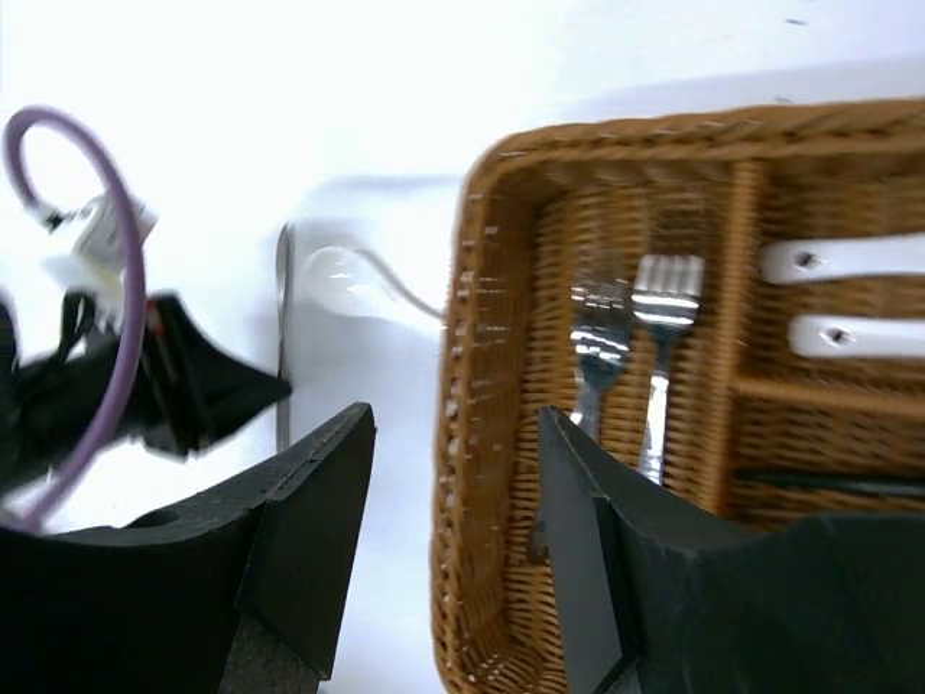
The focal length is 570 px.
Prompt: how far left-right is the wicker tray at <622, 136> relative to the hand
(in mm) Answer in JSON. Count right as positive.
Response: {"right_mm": 66}

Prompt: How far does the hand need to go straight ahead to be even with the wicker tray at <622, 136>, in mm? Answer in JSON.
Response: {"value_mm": 134}

